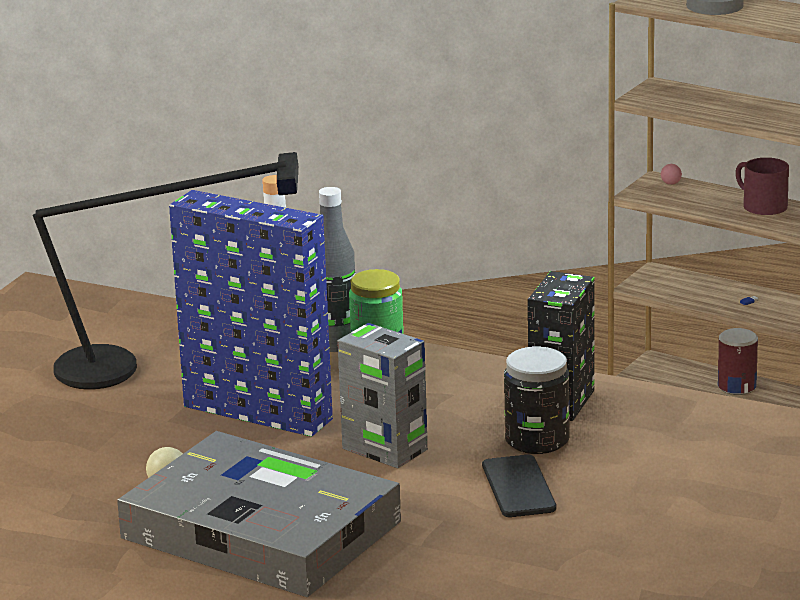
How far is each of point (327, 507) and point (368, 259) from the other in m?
2.805

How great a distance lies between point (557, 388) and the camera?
338.0 centimetres

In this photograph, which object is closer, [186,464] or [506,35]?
[186,464]

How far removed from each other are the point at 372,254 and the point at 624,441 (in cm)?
257.7

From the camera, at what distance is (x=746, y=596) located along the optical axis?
10.138 ft

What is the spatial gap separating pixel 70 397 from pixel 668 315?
249.2cm

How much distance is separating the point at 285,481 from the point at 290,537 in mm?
136

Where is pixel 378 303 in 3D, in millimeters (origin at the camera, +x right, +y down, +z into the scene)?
(-29, 5, 3591)

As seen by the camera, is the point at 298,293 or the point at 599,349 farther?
the point at 599,349

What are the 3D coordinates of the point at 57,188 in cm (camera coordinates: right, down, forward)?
(-74.1, -24.1, 574.8)

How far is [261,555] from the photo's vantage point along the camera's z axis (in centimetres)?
313.2

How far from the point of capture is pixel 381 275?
3.624 m

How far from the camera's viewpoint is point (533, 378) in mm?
3368

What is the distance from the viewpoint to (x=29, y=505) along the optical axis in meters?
3.337

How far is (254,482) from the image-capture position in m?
3.258

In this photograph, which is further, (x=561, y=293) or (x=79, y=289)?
(x=79, y=289)

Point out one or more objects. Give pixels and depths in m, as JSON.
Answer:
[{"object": "box", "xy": [260, 512], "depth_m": 3.191}, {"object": "jar", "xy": [536, 400], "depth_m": 3.378}]

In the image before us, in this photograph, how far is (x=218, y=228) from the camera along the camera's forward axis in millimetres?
3416
